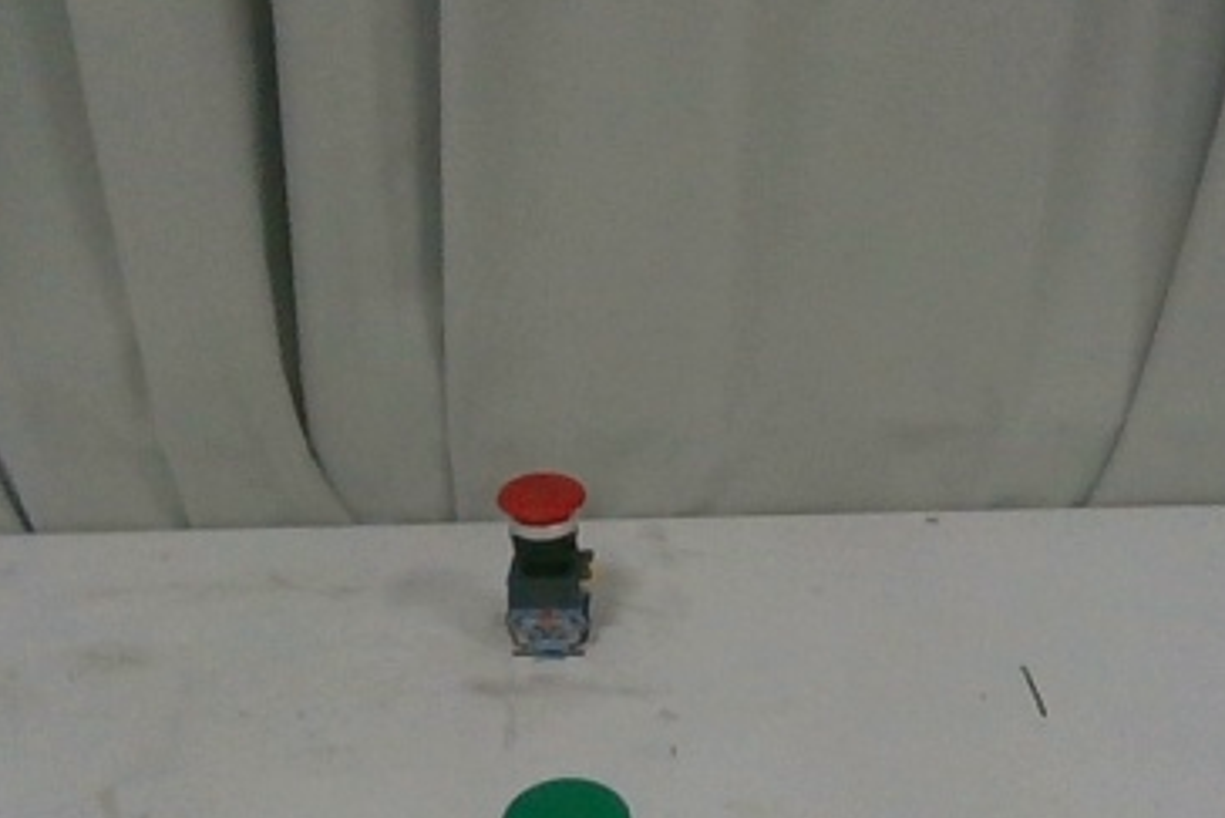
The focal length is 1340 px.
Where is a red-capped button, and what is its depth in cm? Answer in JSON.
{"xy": [536, 499], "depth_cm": 56.7}
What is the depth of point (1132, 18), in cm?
55.2
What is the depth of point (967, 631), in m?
0.606
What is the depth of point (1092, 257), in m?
0.612
